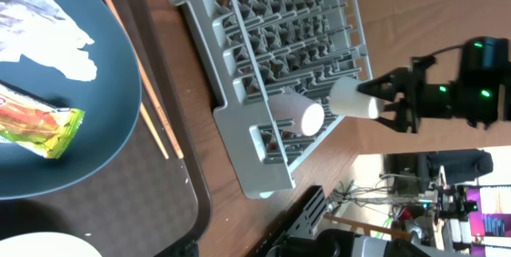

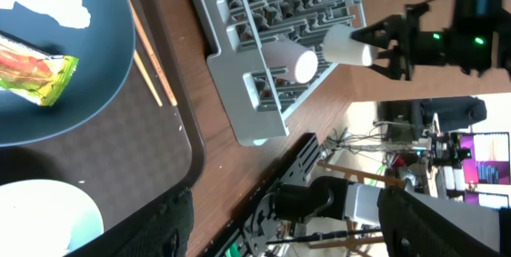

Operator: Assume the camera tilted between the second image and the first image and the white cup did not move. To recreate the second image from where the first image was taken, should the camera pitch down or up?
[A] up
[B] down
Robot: B
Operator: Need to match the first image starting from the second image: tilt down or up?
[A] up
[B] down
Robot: A
